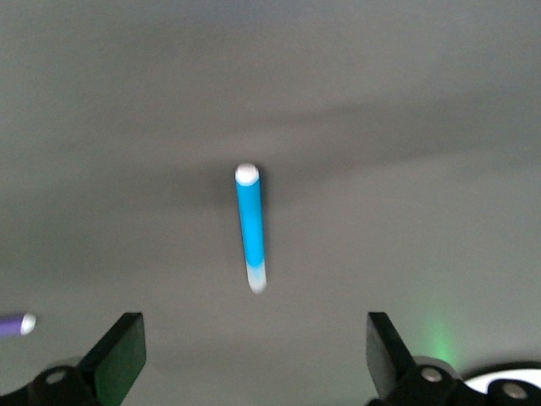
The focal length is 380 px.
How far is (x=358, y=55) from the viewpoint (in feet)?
0.65

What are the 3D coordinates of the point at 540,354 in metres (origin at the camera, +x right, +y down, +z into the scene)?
(0.311, 0.174, 0.436)

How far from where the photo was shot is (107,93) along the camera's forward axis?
219 mm

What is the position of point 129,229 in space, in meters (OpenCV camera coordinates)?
(-0.112, 0.021, 0.302)

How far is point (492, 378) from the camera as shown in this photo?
46.0 cm

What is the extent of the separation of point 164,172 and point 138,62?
0.08 metres

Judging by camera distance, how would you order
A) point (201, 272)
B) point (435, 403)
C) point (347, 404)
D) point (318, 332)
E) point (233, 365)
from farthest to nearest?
1. point (347, 404)
2. point (233, 365)
3. point (318, 332)
4. point (201, 272)
5. point (435, 403)

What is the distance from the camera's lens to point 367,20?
0.19m

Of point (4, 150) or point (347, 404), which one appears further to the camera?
point (347, 404)

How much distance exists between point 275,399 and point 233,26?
0.51 m

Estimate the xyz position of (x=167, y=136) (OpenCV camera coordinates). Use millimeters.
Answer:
(-65, -42, 239)

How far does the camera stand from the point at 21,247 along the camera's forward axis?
321 mm

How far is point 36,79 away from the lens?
0.699ft

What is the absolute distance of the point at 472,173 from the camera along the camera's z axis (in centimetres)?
25.4

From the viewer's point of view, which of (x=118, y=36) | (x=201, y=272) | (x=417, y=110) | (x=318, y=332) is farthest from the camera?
(x=318, y=332)

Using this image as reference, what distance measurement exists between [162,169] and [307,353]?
0.30 metres

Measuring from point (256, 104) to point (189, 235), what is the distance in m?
0.13

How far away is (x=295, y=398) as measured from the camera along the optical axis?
1.766ft

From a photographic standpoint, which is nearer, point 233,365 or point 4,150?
point 4,150

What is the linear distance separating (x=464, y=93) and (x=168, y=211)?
21.3 cm

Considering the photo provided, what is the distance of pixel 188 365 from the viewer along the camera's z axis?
0.47 metres

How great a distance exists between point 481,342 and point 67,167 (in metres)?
0.44

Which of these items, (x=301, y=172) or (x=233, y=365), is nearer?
(x=301, y=172)
